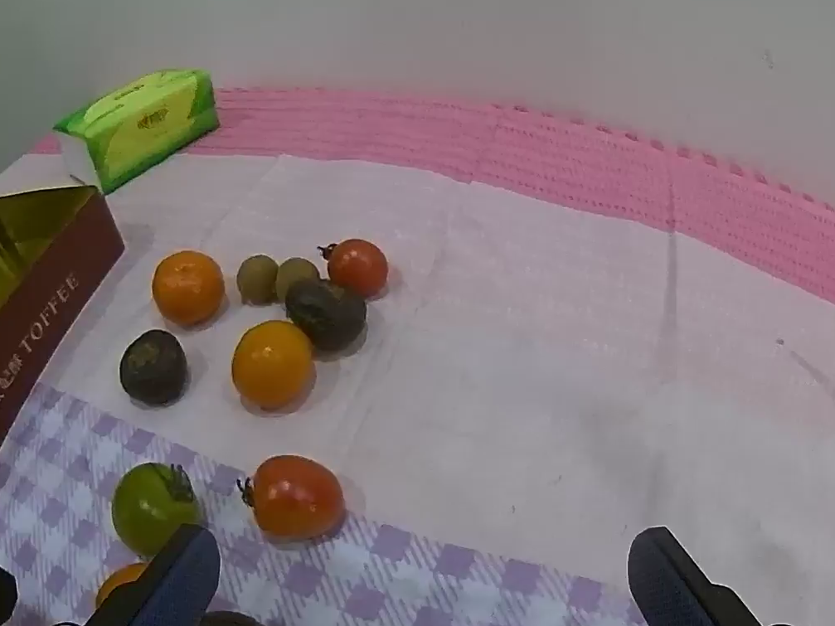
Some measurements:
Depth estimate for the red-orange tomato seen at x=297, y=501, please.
17.9 cm

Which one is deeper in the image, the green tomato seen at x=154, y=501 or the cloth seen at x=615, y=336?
the cloth

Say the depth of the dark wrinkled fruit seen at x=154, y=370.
22.2 cm

